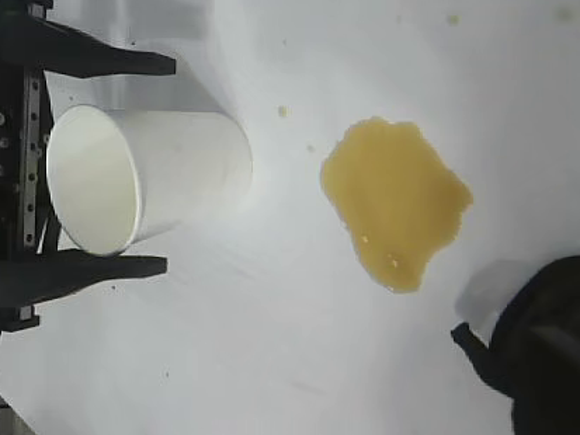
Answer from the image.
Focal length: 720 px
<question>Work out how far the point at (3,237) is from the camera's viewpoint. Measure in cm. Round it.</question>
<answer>29</answer>
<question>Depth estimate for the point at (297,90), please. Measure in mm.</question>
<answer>331</answer>
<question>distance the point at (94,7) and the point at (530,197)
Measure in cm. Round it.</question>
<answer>28</answer>
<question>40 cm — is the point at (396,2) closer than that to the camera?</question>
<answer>Yes.</answer>
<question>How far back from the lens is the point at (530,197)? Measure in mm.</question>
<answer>269</answer>
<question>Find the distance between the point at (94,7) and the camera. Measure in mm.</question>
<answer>421</answer>
